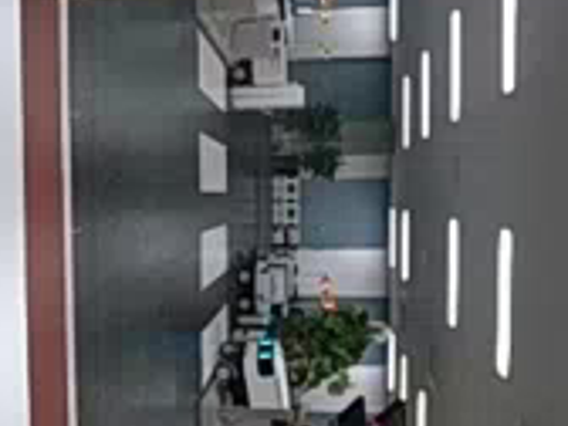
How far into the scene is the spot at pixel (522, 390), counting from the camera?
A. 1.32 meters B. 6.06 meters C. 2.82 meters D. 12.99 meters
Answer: B
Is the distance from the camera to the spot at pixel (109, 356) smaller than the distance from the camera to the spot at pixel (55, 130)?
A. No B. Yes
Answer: A
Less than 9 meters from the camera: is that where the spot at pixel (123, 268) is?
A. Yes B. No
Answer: A
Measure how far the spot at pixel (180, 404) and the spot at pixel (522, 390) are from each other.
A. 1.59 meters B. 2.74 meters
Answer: B
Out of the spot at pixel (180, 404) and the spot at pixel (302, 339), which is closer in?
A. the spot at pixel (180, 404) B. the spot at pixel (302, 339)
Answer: A
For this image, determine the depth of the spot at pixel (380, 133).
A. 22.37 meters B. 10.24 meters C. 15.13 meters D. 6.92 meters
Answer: B
